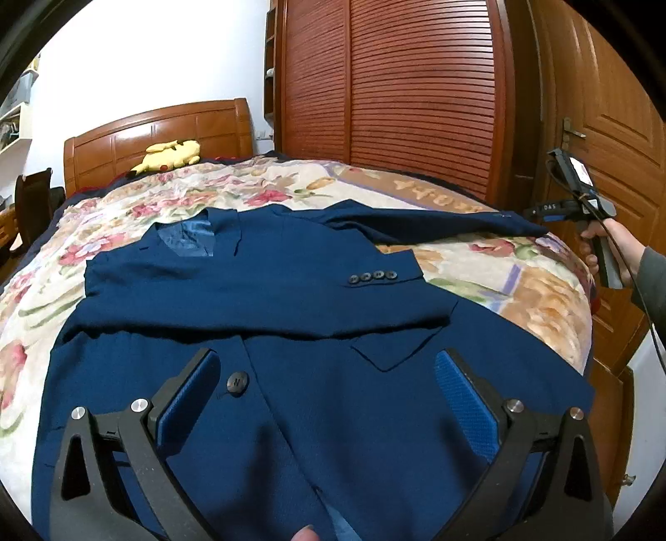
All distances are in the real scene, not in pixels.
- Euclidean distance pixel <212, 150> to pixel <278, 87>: 0.629 m
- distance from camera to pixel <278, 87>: 1.286 m
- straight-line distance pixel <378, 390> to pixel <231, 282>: 0.200 m
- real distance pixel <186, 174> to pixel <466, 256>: 1.399 m
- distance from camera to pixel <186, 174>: 1.184 m
